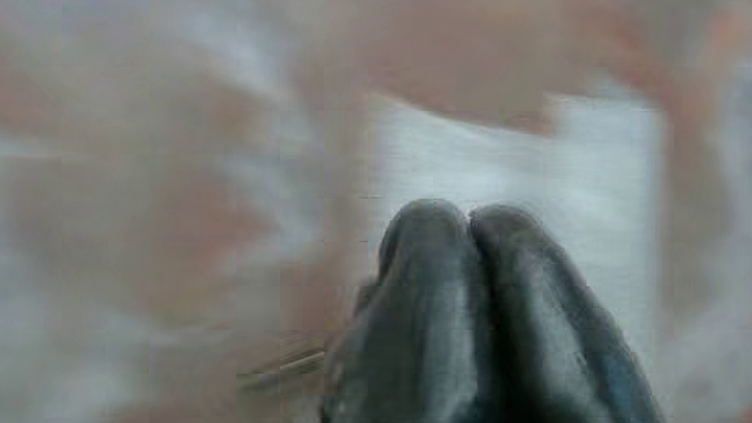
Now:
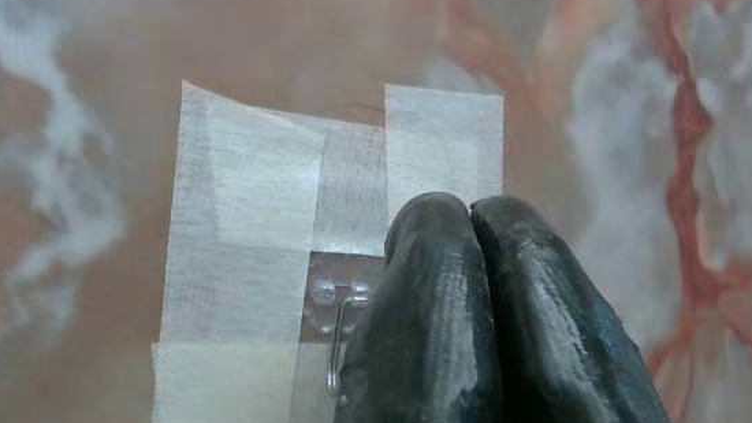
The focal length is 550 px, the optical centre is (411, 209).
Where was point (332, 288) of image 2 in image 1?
hidden
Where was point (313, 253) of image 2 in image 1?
hidden
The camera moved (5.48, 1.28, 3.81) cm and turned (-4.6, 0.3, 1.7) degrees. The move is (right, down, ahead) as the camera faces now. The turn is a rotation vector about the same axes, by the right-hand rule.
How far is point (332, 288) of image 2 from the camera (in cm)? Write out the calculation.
Same point in image 1: hidden, so can't triangulate
Depth ≈ 14.7 cm
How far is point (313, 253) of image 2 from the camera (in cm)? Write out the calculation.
Same point in image 1: hidden, so can't triangulate
Depth ≈ 14.4 cm
